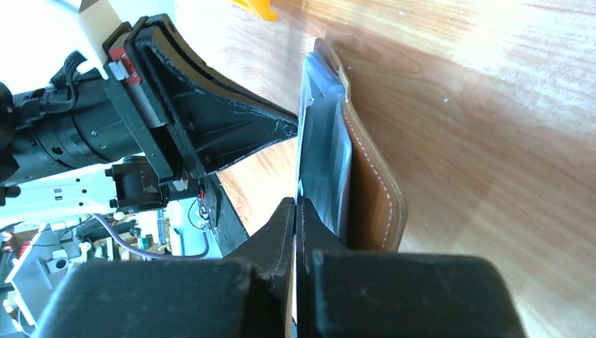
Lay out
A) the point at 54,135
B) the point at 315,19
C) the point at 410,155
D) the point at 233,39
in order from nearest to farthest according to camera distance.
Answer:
the point at 410,155 < the point at 54,135 < the point at 315,19 < the point at 233,39

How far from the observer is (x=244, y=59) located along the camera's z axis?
0.33 m

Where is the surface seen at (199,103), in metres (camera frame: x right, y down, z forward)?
(-0.062, -0.041, 0.197)

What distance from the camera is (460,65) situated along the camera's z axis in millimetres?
126

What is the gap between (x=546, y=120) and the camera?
0.10m

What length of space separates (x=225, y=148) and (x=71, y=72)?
10.2 cm

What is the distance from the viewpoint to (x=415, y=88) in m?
0.15

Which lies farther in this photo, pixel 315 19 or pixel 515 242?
pixel 315 19

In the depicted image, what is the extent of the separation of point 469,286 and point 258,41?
297 millimetres

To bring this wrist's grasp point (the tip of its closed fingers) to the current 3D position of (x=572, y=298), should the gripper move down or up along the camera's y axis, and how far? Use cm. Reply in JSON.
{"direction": "down", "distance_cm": 2.7}

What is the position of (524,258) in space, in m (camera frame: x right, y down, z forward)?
(0.088, 0.035, 0.114)

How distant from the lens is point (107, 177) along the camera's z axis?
17.44 inches

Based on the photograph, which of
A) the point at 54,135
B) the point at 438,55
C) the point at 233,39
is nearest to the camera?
the point at 438,55

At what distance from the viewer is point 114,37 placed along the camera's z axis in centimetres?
16.3

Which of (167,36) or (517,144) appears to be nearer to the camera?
(517,144)

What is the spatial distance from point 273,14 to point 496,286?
21.4 centimetres

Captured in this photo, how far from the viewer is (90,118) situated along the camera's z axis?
7.04 inches

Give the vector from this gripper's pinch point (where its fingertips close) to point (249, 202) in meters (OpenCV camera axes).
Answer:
(-0.050, 0.025, 0.224)

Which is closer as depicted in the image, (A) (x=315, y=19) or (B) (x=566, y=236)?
(B) (x=566, y=236)

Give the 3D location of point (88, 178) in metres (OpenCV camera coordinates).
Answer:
(-0.297, 0.016, 0.429)

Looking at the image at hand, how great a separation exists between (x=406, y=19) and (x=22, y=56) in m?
0.73

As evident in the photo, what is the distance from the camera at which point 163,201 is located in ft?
1.61

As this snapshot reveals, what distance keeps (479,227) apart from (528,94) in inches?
2.23

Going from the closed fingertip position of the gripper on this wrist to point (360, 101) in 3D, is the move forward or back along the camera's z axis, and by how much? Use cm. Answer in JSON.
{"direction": "forward", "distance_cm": 3.2}

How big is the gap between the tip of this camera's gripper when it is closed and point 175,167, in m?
0.09

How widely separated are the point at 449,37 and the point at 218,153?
0.16 meters

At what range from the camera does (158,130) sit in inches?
7.39
